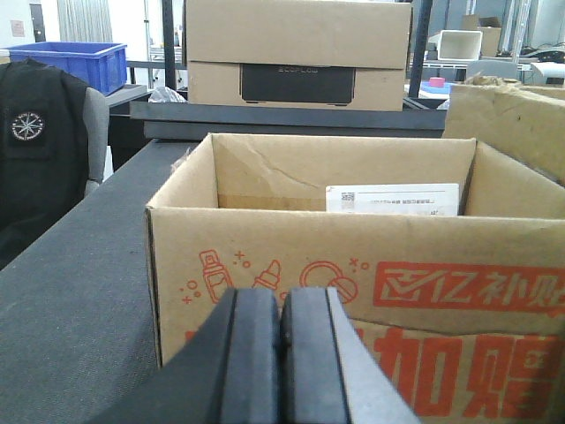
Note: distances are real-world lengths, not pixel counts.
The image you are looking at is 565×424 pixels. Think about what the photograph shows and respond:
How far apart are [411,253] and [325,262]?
4.0 centimetres

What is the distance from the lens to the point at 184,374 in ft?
0.236

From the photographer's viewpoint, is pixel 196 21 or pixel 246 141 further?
pixel 196 21

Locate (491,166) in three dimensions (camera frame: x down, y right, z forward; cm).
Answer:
(-2.0, 16.9, 33.9)

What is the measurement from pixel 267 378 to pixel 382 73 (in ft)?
3.236

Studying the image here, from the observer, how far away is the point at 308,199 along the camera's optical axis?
369 mm

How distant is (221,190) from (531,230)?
23.3 cm

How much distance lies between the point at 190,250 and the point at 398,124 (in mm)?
842

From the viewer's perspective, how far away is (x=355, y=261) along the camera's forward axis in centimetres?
20.7

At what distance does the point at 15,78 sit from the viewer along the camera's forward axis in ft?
3.447

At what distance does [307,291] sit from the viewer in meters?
0.097

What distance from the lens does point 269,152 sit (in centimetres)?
35.1

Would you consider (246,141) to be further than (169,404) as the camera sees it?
Yes

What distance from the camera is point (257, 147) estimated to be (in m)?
0.348

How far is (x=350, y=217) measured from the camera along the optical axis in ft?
0.688

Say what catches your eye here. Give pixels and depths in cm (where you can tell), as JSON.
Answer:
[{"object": "blue bin", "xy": [71, 62]}, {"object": "printed open carton", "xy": [354, 265], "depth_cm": 20.7}]

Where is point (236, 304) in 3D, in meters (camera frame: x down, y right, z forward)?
(0.024, -0.008, 0.093)

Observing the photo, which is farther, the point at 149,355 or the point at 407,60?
the point at 407,60
